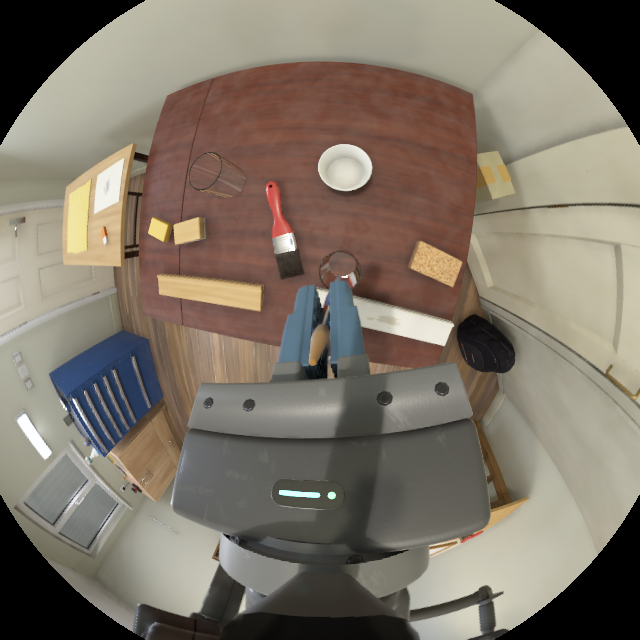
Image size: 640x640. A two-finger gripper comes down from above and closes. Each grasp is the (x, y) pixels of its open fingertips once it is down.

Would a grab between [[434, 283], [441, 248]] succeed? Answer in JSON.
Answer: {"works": true}

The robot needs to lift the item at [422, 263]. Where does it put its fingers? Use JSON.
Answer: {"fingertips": [[427, 281], [440, 246]]}

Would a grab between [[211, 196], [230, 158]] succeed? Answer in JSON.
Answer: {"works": true}

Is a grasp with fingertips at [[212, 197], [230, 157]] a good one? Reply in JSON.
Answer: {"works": true}

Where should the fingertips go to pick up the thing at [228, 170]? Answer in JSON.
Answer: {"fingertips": [[211, 197], [232, 158]]}

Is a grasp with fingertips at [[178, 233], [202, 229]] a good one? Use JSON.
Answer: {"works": false, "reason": "finger_hits_object"}

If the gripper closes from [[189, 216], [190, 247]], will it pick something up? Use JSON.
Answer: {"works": true}

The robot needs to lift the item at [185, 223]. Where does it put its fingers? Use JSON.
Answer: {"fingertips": [[191, 217], [192, 245]]}

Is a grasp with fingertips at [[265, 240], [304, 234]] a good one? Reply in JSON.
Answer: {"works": true}

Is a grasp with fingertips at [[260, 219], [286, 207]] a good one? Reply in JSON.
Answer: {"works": false, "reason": "off_balance"}

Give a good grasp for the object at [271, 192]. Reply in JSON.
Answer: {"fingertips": [[269, 231], [296, 223]]}

